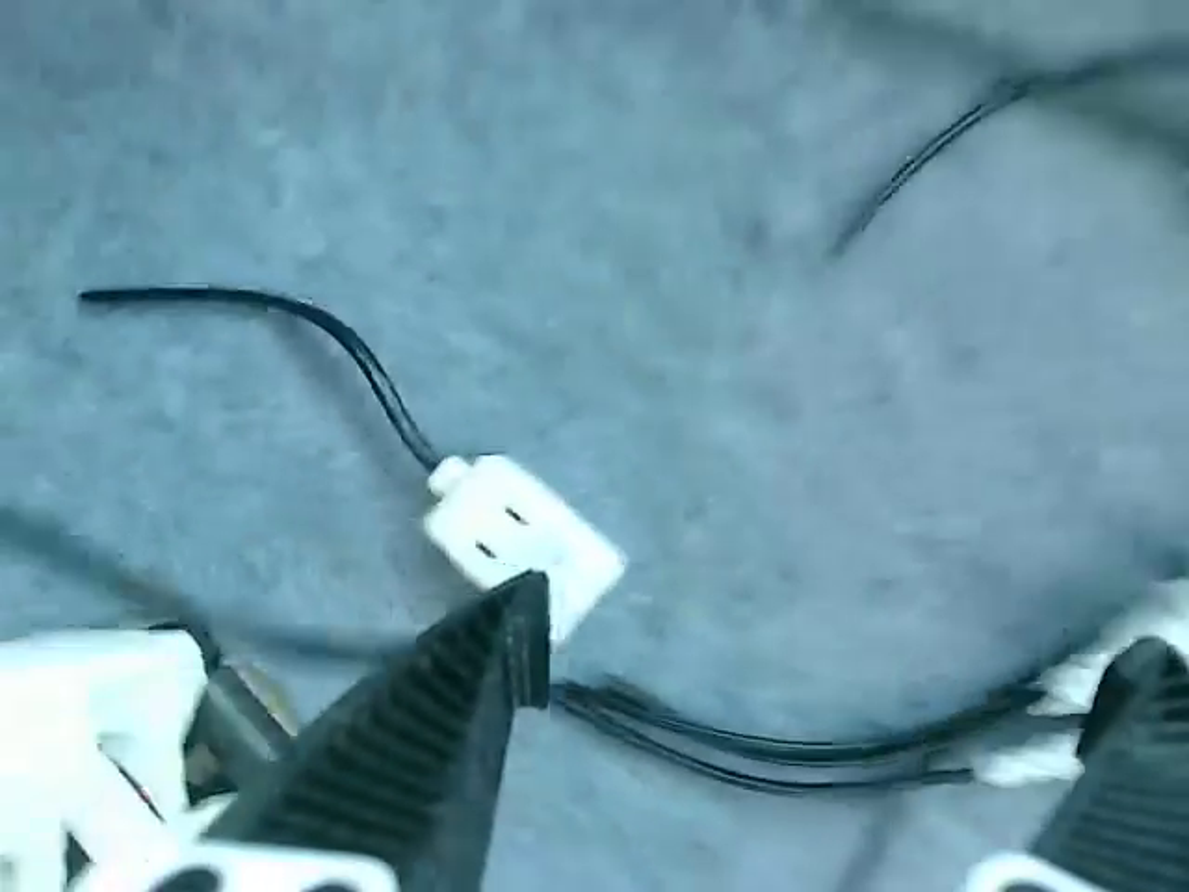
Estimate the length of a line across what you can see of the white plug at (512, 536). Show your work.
True size: about 5.5 cm
Endpoints: (437, 469), (591, 606)
Apparent size = sqrt((591 - 437)^2 + (606 - 469)^2) = 206 px
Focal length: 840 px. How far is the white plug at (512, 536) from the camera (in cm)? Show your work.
Distance = focal length * true size / apparent size = 840 * 5.5 / 206 = 22.4 cm
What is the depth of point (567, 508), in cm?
22.3
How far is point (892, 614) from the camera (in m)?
0.231
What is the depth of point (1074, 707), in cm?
21.7
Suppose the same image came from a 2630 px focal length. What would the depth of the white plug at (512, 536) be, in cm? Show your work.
Distance = focal length * true size / apparent size = 2630 * 5.5 / 206 = 70.2 cm
